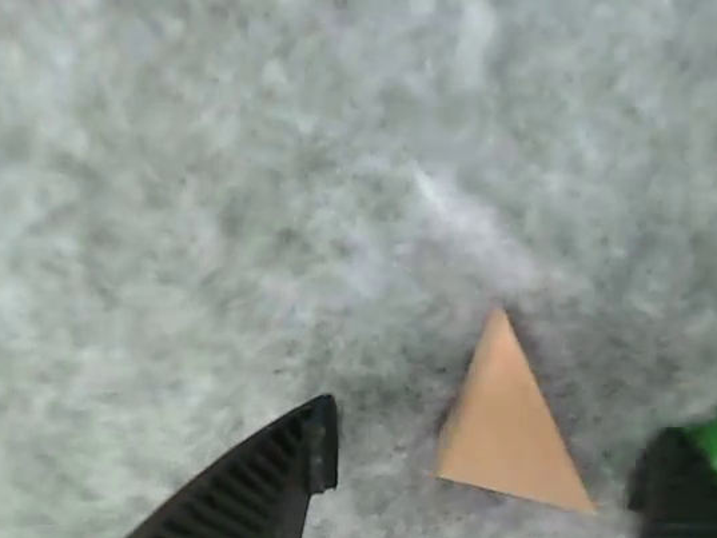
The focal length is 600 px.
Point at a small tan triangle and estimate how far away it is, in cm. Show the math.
Pixel: (509, 425)
Endpoints: (437, 459), (548, 408)
Size in pixels = √((548 - 437)² + (459 - 408)²) = 122 px
True size ≈ 2.4 cm
Depth = focal length × true size / size in pixels = 600 × 2.4 / 122 = 11.8 cm
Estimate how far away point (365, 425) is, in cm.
12.1
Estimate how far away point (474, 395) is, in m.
0.113
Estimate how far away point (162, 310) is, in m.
0.110
